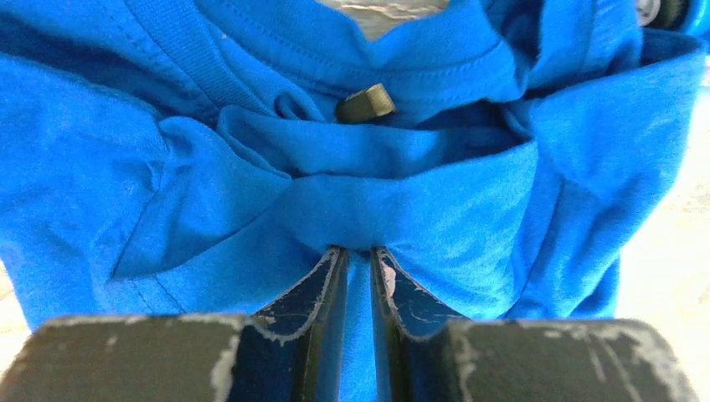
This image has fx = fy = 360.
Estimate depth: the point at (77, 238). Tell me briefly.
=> From the viewpoint of this photo, the point at (77, 238) is 0.12m away.
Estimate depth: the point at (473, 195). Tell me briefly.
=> From the viewpoint of this photo, the point at (473, 195) is 0.13m away.
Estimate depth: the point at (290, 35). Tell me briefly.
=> From the viewpoint of this photo, the point at (290, 35) is 0.11m away.
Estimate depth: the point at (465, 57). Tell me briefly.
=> From the viewpoint of this photo, the point at (465, 57) is 0.12m away.
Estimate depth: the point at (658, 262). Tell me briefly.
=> From the viewpoint of this photo, the point at (658, 262) is 0.20m away.
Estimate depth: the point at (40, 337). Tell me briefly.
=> From the viewpoint of this photo, the point at (40, 337) is 0.03m away.
